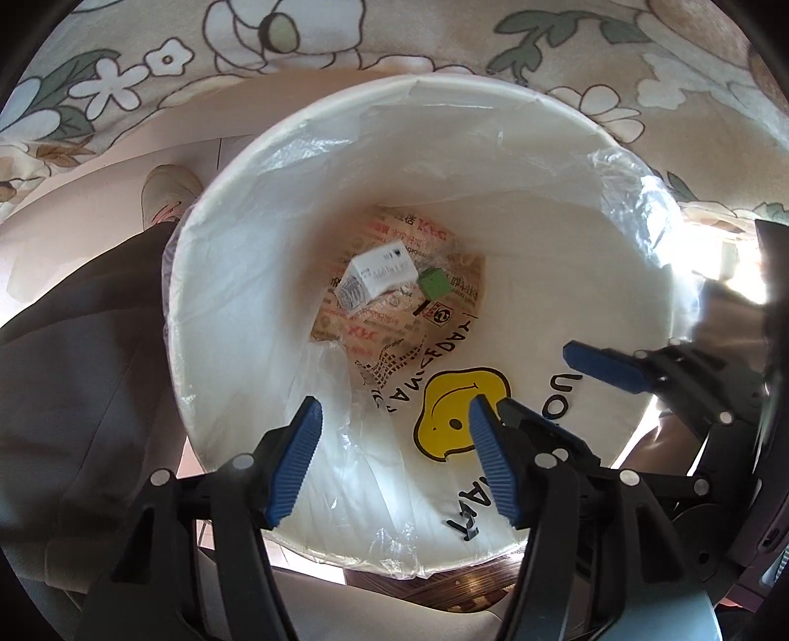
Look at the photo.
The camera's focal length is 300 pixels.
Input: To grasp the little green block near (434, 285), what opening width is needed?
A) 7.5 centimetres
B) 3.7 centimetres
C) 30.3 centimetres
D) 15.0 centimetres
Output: B)
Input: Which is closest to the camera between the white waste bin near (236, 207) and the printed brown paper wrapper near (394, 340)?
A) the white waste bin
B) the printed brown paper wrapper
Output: A)
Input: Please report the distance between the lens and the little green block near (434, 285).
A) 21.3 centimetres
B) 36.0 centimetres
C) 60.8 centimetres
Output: B)
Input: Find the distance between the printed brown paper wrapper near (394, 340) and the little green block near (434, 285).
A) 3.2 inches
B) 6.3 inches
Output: A)
